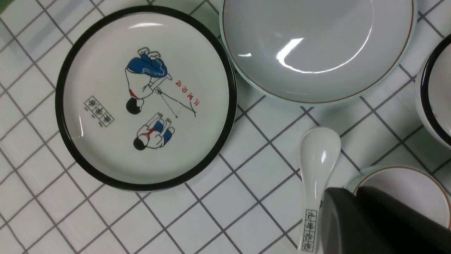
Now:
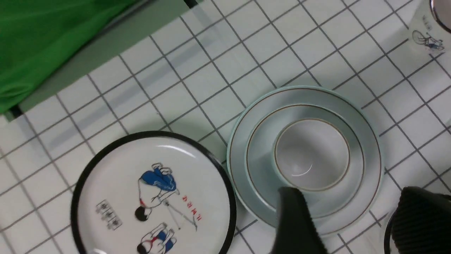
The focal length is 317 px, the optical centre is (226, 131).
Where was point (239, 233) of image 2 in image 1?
[244, 115]
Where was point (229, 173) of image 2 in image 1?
[225, 46]
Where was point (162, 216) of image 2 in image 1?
[156, 105]
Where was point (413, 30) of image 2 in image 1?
out of view
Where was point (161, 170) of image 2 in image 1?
[148, 55]
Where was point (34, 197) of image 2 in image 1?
[21, 104]
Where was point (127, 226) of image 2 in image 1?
[120, 121]
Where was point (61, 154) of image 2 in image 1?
[42, 54]
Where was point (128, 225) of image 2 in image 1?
[121, 120]
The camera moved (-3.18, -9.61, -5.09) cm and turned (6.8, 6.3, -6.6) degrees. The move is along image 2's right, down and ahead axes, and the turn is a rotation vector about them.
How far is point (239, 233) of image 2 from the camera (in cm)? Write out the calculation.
In image 1: (244, 115)
Lens distortion: small
With the camera's turn undone = (244, 115) rotated by (-6.8, -6.3, 6.6) degrees = (209, 153)
Parallax in y = 153 − 233 = -80 px
Pixels from centre = 153 − 131 = 22 px
Depth = (focal length × move down − pixels from centre × move ahead) / parallax = (317 × (-9.61) − 22 × (-5.09)) / (-80) = (-3046.37 − (-111.98)) / (-80) = -2934.39 / (-80) = 36.7 cm
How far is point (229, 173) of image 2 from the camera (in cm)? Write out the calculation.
In image 1: (225, 46)
Lens distortion: small
With the camera's turn undone = (225, 46) rotated by (-6.8, -6.3, 6.6) degrees = (198, 83)
Parallax in y = 83 − 173 = -90 px
Pixels from centre = 83 − 131 = -48 px
Depth = (focal length × move down − pixels from centre × move ahead) / parallax = (317 × (-9.61) − (-48) × (-5.09)) / (-90) = (-3046.37 − 244.32) / (-90) = -3290.69 / (-90) = 36.6 cm
